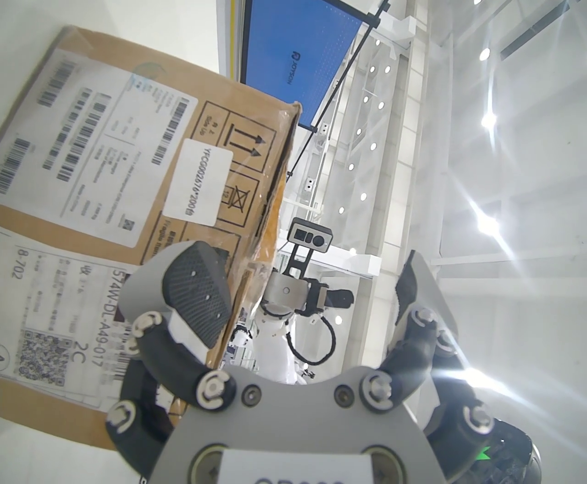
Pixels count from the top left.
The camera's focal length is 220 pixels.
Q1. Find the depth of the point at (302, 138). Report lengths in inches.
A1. Roughly 124.4 in.

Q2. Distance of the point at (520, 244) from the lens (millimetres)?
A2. About 3362 mm from the camera.

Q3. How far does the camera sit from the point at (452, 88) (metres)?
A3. Close to 4.899 m.

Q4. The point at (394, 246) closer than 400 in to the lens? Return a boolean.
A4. True

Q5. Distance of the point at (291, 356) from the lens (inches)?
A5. Approximately 14.6 in.

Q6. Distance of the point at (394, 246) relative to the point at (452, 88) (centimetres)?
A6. They're about 399.1 cm apart.

